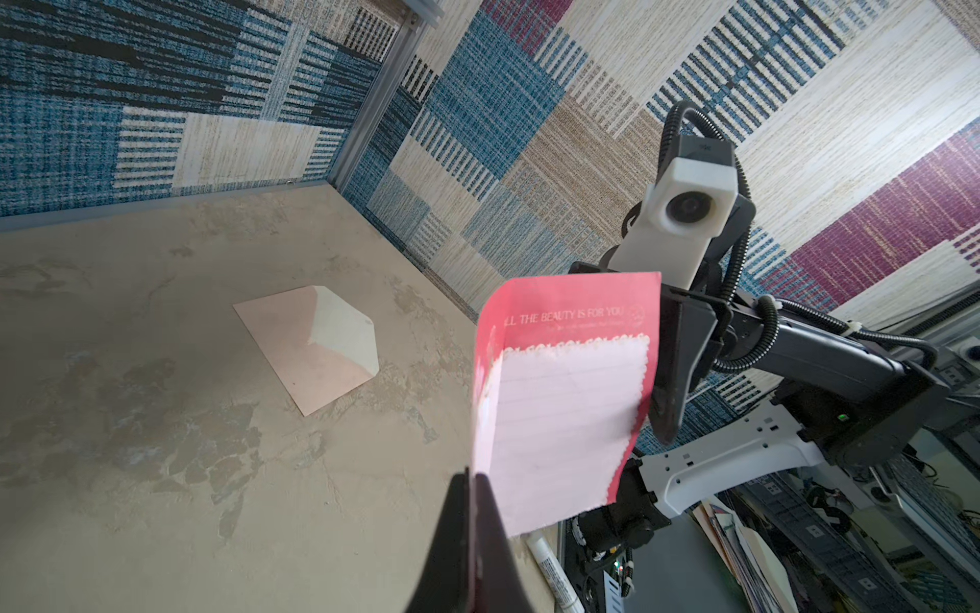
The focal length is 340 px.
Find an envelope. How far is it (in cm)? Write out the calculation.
Position in the image: (310, 352)
Opposite edges: (287, 290), (351, 389)
Size in pixels = √((351 - 287)² + (389 - 290)²) = 118 px
Real size ≈ 16.4 cm
Distance from the camera = focal length · real size / size in pixels = 340 · 16.4 / 118 = 47.3 cm
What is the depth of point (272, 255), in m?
0.52
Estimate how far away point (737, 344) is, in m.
0.31
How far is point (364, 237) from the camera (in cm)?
70.9
